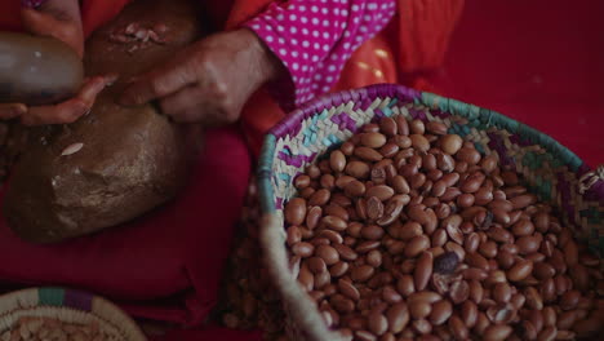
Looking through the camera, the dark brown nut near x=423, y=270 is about 56 cm away.
